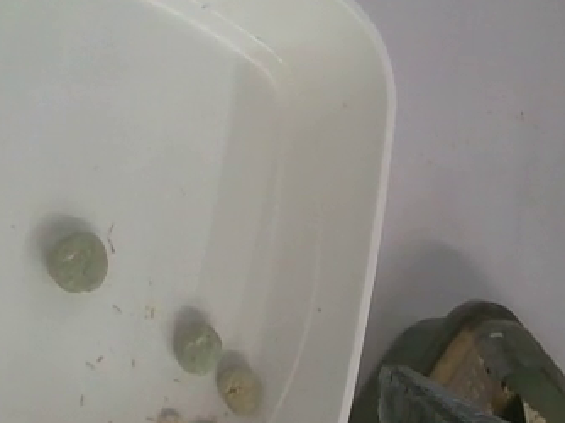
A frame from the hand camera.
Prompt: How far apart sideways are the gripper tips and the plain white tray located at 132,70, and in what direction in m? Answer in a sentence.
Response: The side offset from the fingertips to the plain white tray located at 132,70 works out to 0.032 m to the left.

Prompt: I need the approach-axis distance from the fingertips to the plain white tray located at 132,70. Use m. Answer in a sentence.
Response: In the pointing direction, the distance still to close between the jaws and the plain white tray located at 132,70 is 0.280 m.

